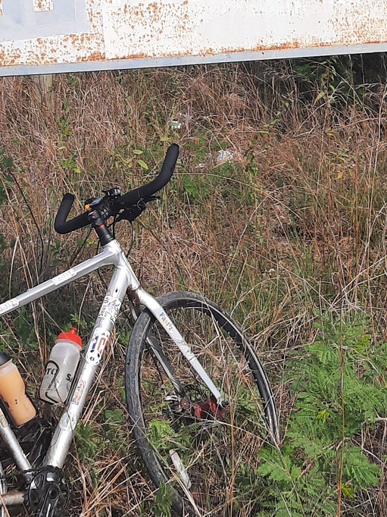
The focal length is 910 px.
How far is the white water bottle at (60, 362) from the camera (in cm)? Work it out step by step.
Edge pixels: (74, 327), (51, 403)
True size ≈ 23.9 cm
Size in the image = √((74 − 51)² + (403 − 327)²) = 79 px
Distance from the camera = focal length × true size / size in the image = 910 × 23.9 / 79 = 275.3 cm
